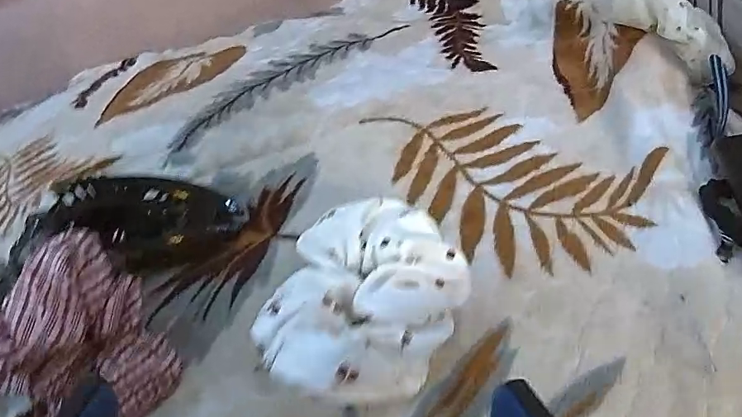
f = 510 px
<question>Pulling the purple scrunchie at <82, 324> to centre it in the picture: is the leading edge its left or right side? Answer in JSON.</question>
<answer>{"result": "right"}</answer>
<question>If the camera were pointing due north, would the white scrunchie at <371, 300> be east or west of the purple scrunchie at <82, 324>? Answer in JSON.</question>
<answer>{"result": "east"}</answer>
